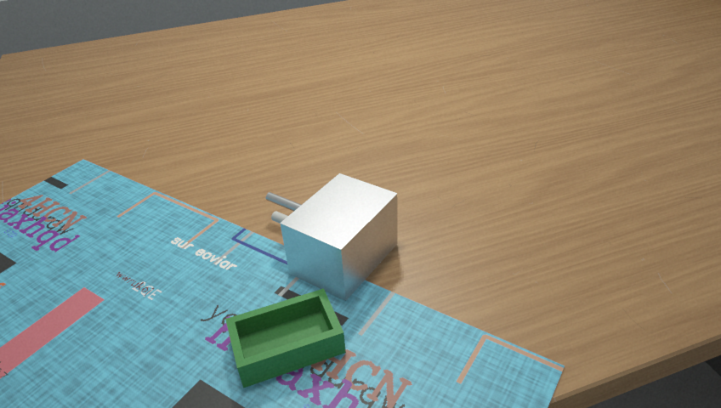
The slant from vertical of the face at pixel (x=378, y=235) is 0°.
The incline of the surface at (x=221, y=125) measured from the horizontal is 0°.
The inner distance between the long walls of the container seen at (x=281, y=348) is 3 cm.
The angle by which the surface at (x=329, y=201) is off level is 0°.
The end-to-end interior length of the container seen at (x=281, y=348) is 6 cm.
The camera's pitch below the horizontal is 37°.
